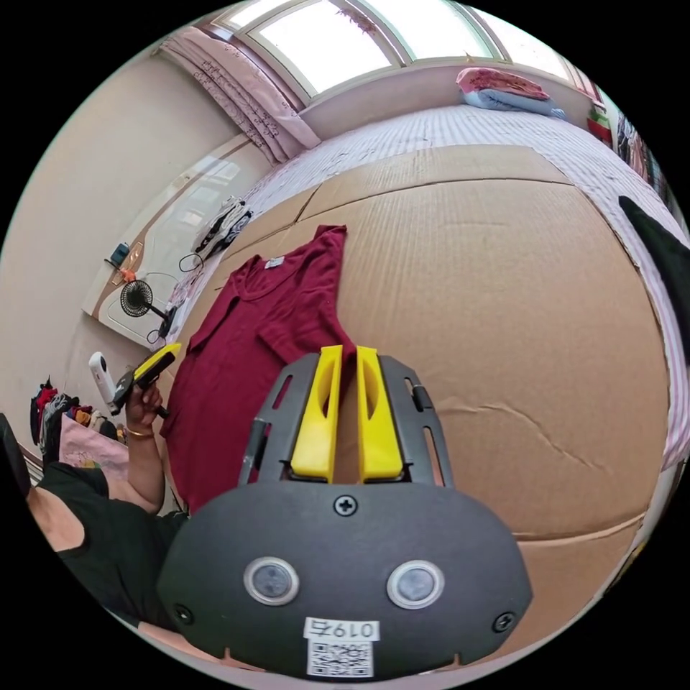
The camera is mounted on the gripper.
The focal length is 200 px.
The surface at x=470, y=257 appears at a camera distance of 24.9 centimetres.
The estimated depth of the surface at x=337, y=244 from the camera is 38.7 centimetres.
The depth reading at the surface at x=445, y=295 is 24.7 centimetres.
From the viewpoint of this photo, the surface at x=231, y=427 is 33.2 centimetres away.
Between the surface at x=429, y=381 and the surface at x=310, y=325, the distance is 20.1 centimetres.
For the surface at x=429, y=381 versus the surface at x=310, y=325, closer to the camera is the surface at x=429, y=381.
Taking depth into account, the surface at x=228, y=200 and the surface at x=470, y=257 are 159.1 centimetres apart.
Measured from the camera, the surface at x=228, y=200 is 104.8 centimetres away.
